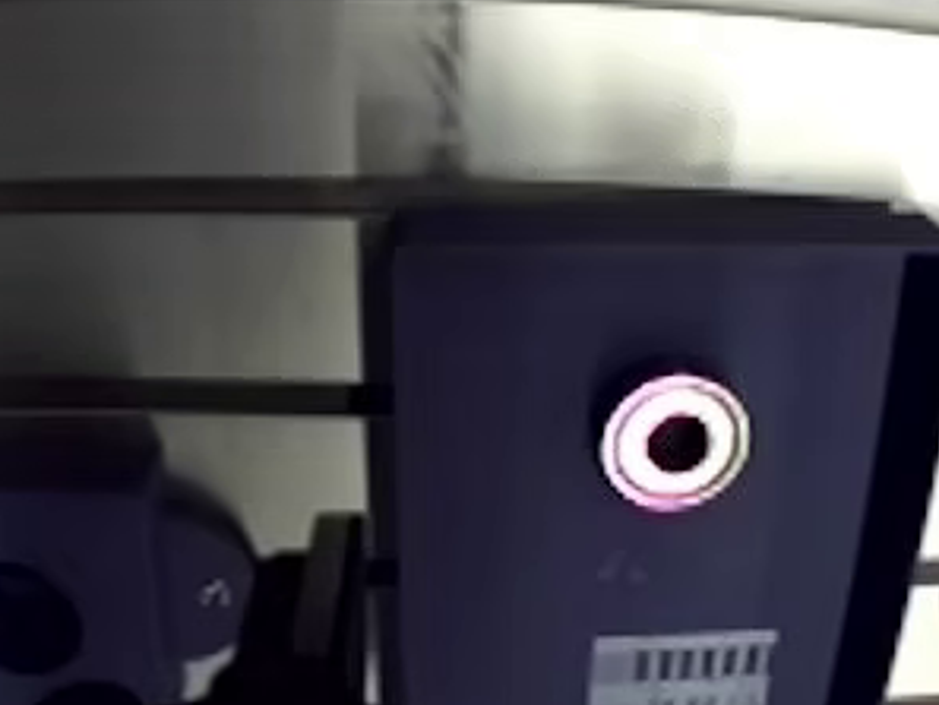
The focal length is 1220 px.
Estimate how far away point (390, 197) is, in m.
0.27
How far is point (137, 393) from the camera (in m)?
0.29
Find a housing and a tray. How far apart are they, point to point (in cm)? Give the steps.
Housing: pixel (20, 599), depth ≈ 29.0 cm
Tray: pixel (494, 425), depth ≈ 28.6 cm
Gap across the image ≈ 12.7 cm
Depth gap = 29.0 − 28.6 = 0.4 cm
Straight-line distance = √(gap across the image² + depth gap²) = √(12.7² + 0.4²) = 12.7 cm
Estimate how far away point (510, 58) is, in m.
0.25
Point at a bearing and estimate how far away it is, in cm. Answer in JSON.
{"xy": [675, 441], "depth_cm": 28.5}
